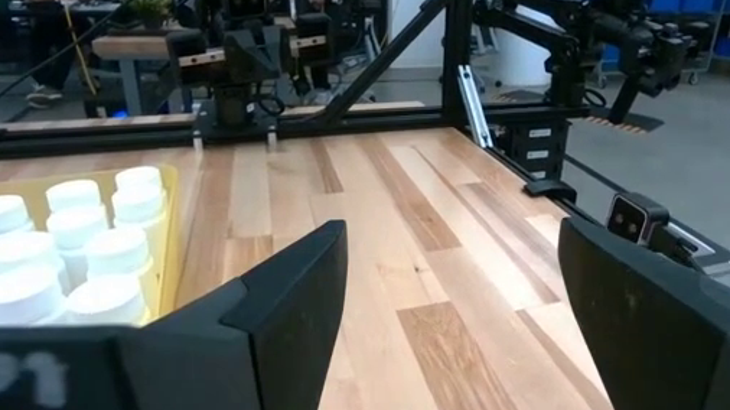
(1) How far should the end effector advance along its axis to be level with the pill bottles seen at x=59, y=249 (mm)? Just the number.
Solution: 186
(2) I need to center on the pill bottles seen at x=59, y=249. Shift left or right?
Solution: left
(3) In the camera's picture, would you move the gripper up or down to point at the pill bottles seen at x=59, y=249?
Solution: down
